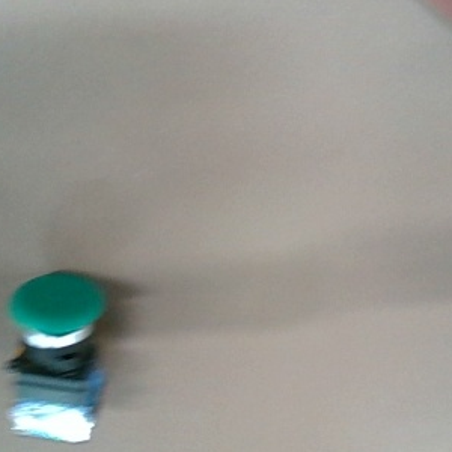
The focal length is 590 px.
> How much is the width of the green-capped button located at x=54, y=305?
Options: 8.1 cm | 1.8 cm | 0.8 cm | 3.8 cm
3.8 cm
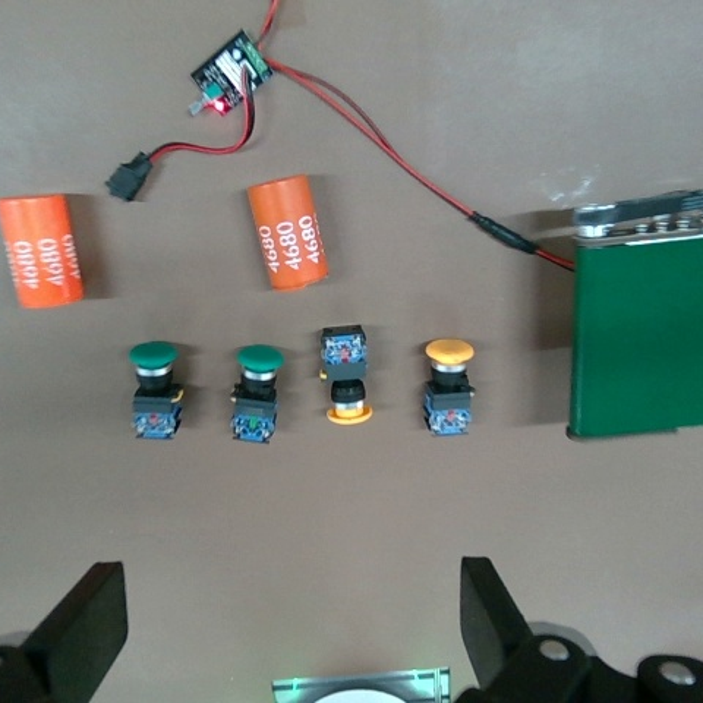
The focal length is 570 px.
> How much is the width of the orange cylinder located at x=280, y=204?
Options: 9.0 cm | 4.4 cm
4.4 cm
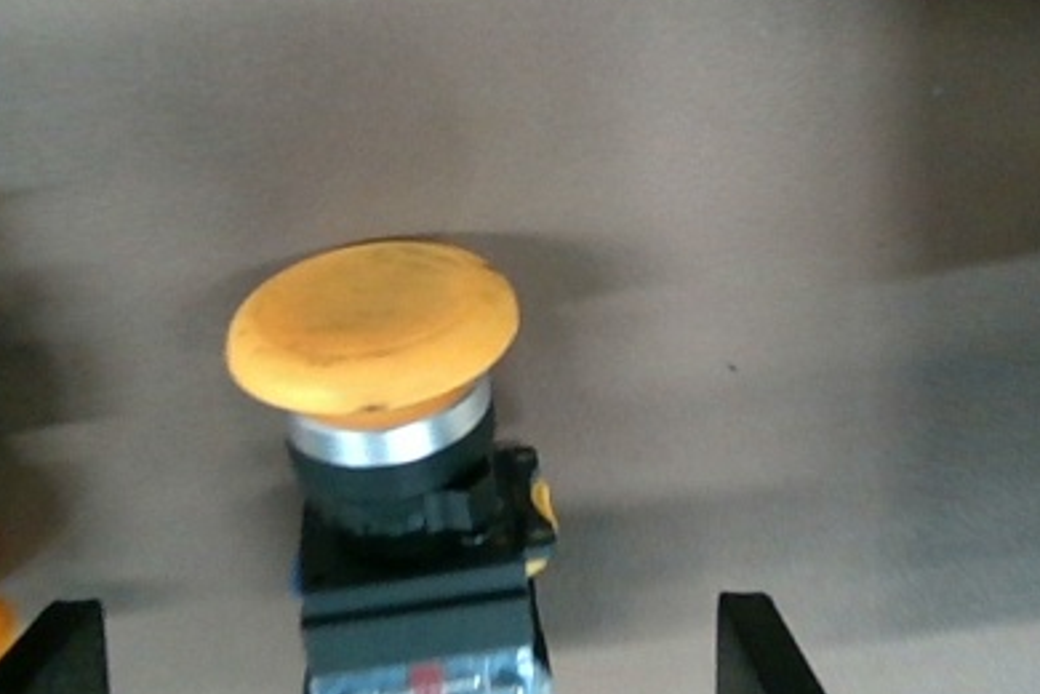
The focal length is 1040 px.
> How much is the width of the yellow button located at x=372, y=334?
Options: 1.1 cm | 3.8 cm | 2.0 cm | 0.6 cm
3.8 cm
